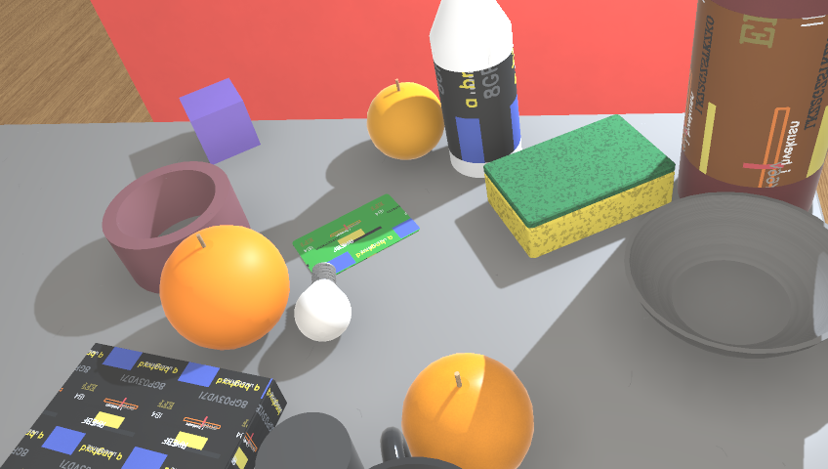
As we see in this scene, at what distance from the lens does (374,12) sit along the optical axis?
937 millimetres

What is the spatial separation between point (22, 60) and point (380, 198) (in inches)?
99.67

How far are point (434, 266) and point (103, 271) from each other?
0.875 ft

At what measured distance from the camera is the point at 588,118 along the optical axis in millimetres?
583

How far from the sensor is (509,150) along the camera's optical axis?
541 mm

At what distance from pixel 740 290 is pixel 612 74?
0.561 meters

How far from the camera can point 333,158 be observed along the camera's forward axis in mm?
606

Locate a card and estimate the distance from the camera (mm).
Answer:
(356, 234), 529 mm

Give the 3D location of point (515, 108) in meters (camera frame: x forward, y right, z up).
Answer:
(0.526, 0.076, 0.095)

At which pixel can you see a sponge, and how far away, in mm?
(578, 184), 475 mm

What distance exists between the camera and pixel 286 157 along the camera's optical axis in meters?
0.619

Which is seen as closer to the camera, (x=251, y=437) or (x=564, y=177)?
(x=251, y=437)

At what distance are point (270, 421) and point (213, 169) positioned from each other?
21.7 centimetres

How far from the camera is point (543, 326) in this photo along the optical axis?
43.9cm

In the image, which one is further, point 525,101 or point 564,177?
point 525,101

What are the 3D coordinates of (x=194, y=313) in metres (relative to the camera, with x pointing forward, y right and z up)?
(0.422, -0.133, -0.048)

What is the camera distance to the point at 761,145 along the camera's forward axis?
0.416 metres

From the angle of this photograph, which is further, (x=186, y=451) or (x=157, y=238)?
(x=157, y=238)

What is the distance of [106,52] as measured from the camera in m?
2.488
